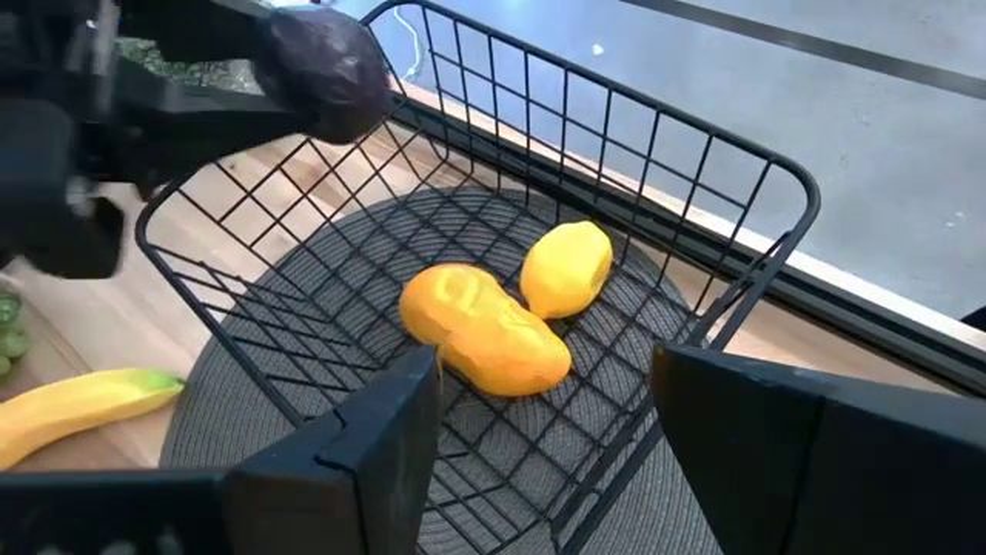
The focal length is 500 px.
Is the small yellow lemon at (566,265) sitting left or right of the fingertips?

right

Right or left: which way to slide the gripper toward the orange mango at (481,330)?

left

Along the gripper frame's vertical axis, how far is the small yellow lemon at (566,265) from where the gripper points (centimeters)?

4.6 down

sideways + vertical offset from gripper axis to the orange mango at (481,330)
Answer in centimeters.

2.4 left / 7.5 down

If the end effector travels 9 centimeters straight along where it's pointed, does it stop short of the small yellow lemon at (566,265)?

yes

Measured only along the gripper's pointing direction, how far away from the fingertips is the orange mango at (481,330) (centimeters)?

16.7

